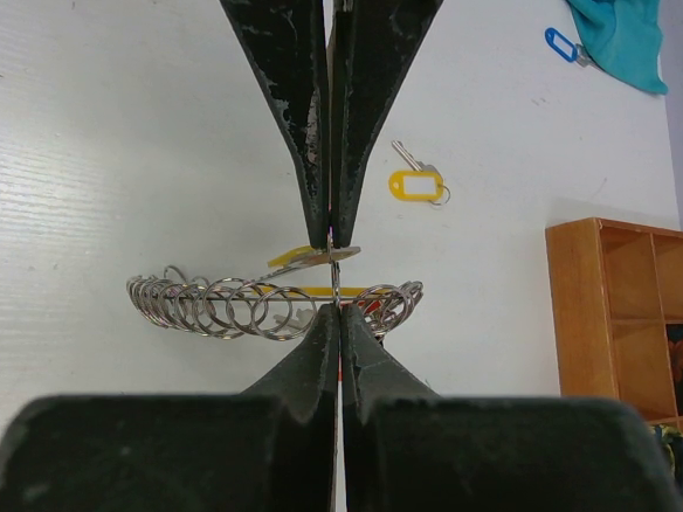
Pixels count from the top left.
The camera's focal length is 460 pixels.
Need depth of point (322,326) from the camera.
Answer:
About 119 millimeters from the camera.
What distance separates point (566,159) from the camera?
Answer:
447 millimeters.
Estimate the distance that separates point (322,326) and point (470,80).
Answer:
About 349 millimeters, straight-line.
